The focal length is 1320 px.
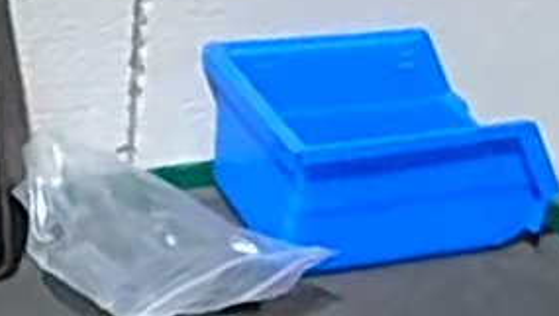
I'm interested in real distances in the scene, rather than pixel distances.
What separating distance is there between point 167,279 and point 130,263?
0.018 metres

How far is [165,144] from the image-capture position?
626 millimetres

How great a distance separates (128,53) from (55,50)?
3.5 centimetres

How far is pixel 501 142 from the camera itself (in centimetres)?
58.6

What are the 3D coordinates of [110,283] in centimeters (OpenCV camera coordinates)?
(-6.7, 5.0, 52.0)

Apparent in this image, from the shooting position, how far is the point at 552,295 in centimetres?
58.7

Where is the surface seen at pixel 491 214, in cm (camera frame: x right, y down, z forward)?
(9.6, 2.6, 60.0)

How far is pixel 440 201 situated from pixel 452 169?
0.050 ft

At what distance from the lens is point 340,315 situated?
561 millimetres

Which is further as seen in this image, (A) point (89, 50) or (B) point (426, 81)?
(B) point (426, 81)

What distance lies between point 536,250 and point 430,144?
8.0 cm

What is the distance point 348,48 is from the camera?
0.639m

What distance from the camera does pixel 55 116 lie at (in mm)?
599

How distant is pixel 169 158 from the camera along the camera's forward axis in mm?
626

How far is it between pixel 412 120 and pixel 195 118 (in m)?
0.108

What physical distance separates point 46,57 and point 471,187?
199mm

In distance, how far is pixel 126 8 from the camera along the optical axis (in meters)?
0.590

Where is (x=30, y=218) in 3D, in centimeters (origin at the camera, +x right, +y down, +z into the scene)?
(-10.2, 2.5, 53.6)

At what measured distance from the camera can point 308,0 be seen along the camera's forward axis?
4.043 ft
